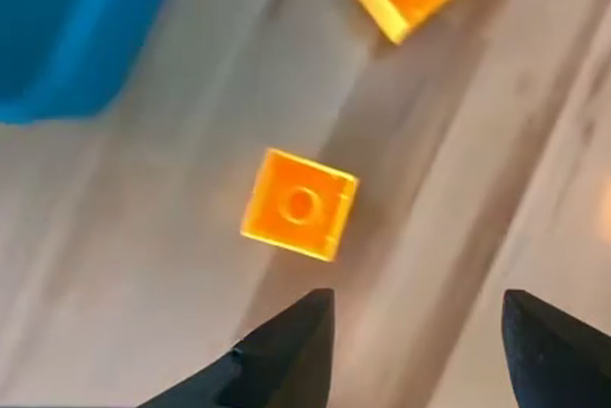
Q: Is the small orange square brick at [302, 200] narrow enough to fit between the fingers when they open to 5.1 cm?
A) No
B) Yes
A: B)
Q: Relative to the small orange square brick at [302, 200], is the blue bin at [19, 22] up or down in the image?
A) up
B) down
A: A)
Q: Is the small orange square brick at [302, 200] positioned on the right or on the left of the blue bin at [19, 22], as seen in the image?
A) left
B) right
A: B)
